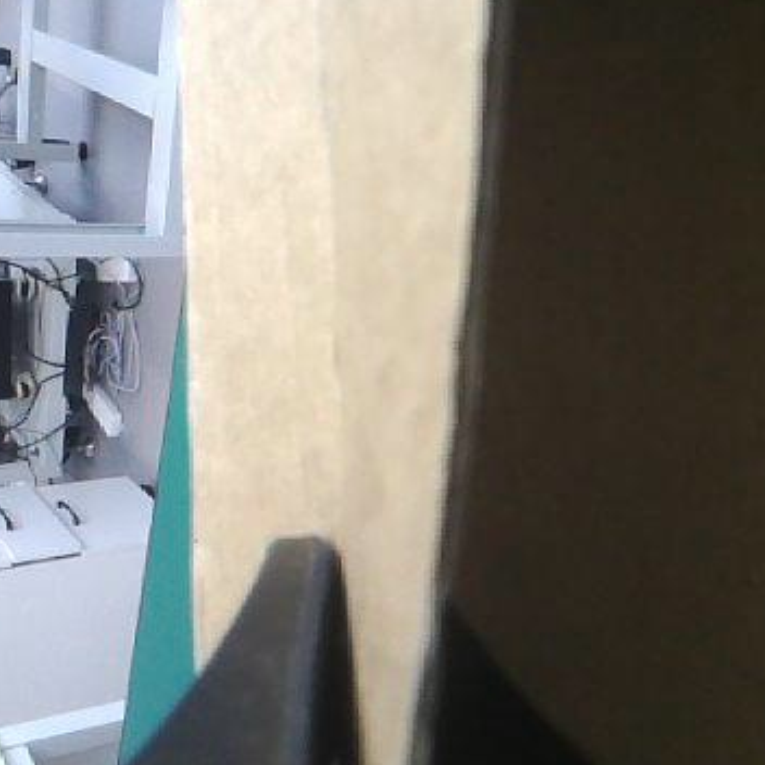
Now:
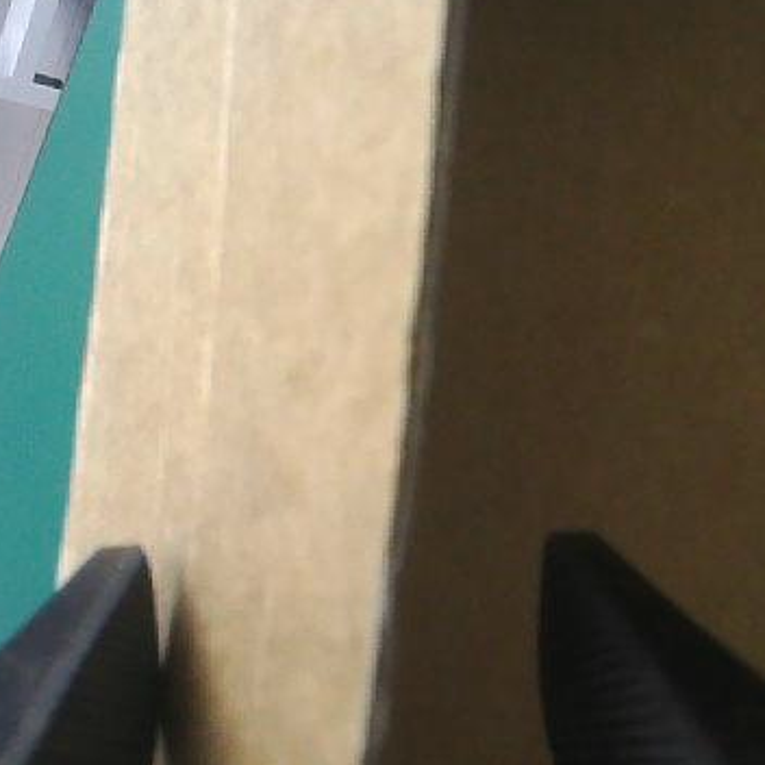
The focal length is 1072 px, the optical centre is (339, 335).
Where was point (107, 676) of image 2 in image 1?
on the gripper
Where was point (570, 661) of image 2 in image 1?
on the gripper
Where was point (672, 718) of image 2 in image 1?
on the gripper
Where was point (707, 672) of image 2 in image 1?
on the gripper
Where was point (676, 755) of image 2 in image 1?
on the gripper
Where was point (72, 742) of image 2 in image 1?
on the gripper
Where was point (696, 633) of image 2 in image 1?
on the gripper
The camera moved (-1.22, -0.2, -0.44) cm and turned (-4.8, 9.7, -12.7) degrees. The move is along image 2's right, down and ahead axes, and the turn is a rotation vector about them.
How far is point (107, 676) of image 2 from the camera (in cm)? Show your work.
Same point in image 1: it moves with the camera, so can't triangulate
Depth ≈ 9.7 cm
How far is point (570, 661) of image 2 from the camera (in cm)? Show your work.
Same point in image 1: it moves with the camera, so can't triangulate
Depth ≈ 10.6 cm
